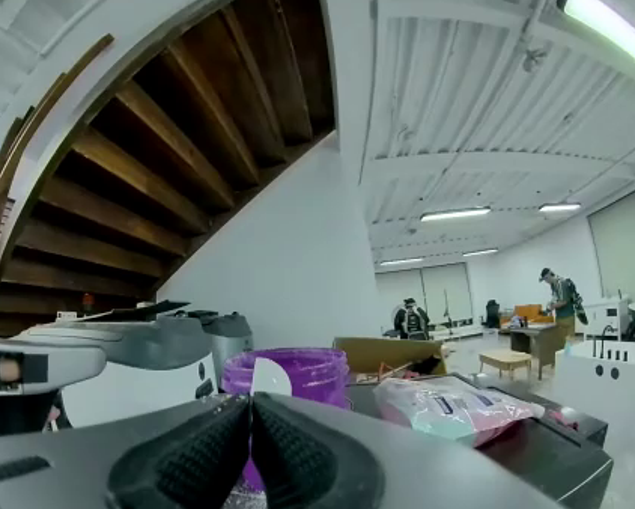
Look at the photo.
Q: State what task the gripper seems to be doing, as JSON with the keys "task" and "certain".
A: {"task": "reaching toward or handling something at a purple bucket", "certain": false}
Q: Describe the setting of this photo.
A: A large white-walled indoor workspace under a staircase
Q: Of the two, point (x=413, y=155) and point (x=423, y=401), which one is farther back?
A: Point (x=413, y=155)
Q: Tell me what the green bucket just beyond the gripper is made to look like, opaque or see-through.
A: The bucket beyond the gripper is purple rather than green, and it looks somewhat see-through.
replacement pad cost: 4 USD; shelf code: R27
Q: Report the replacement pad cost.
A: 4 USD
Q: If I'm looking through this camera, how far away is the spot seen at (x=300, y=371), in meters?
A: 0.22 m
